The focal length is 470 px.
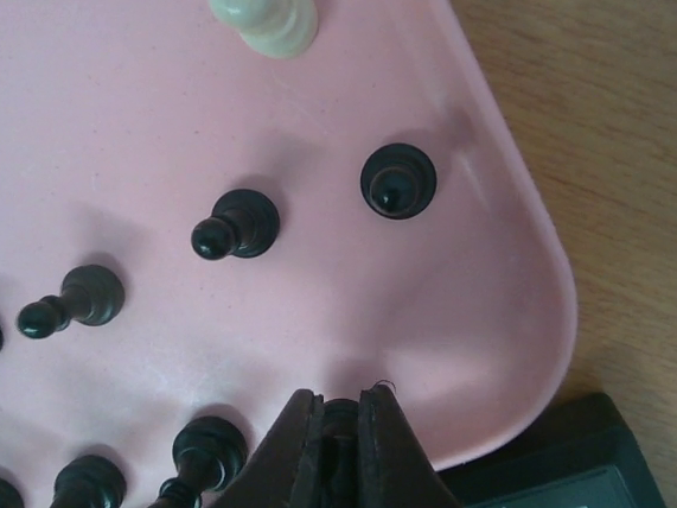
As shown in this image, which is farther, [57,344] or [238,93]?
[57,344]

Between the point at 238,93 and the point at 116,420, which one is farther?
the point at 116,420

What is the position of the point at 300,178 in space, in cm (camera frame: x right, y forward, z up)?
(-0.8, 10.4, 1.7)

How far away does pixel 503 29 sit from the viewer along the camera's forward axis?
0.302 ft

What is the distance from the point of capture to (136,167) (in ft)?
0.36

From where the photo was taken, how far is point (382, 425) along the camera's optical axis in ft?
0.24

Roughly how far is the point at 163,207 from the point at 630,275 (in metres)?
0.11

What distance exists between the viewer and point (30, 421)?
0.439ft

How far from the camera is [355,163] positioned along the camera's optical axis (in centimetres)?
10.1

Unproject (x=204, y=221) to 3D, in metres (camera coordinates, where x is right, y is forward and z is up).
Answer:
(-0.026, 0.089, 0.006)

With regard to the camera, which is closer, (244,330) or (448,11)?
(448,11)

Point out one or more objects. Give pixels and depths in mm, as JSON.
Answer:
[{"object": "black pawn", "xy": [400, 183], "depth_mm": 80}]

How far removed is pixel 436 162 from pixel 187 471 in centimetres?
9.4

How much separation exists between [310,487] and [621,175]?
8.4 centimetres

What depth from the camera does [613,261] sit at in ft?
0.32

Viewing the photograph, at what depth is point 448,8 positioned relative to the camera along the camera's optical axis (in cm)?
8.1

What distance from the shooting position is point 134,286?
0.385 ft

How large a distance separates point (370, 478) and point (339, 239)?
5.5 cm
